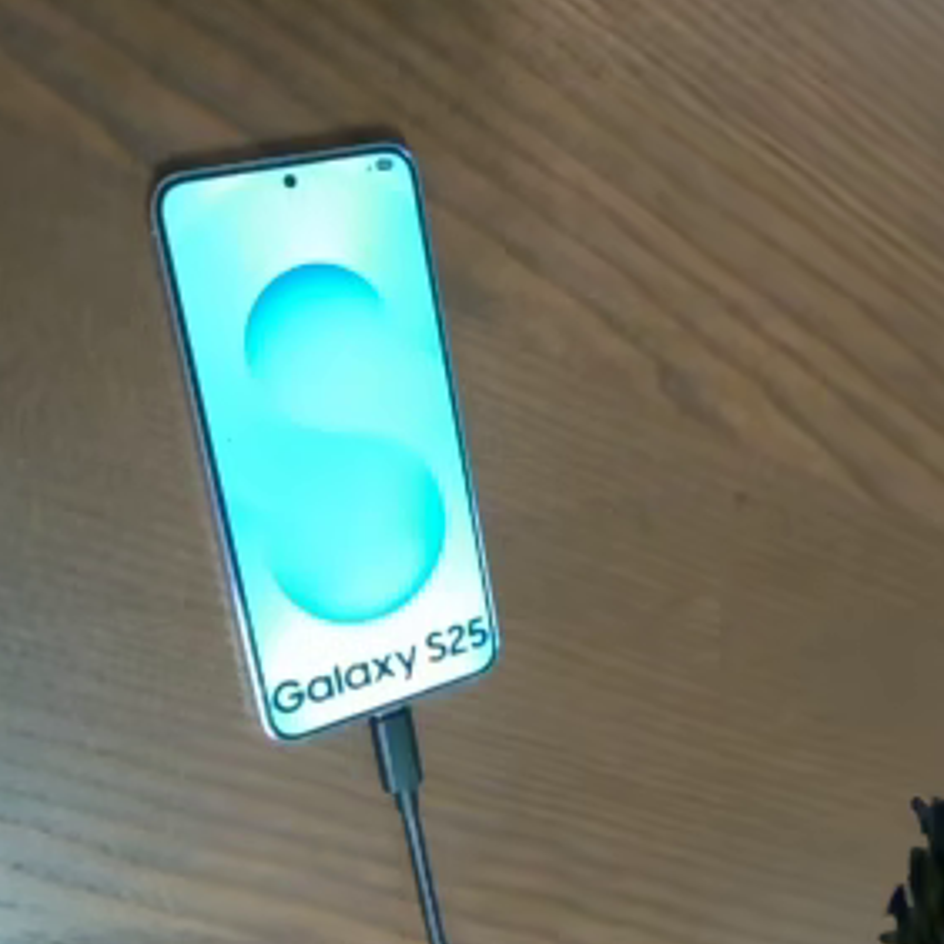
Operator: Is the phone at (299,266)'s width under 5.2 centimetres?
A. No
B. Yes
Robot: A
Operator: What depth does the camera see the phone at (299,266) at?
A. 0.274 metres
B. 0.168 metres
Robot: A
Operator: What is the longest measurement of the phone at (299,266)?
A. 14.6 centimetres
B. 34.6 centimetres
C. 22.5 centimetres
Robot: A
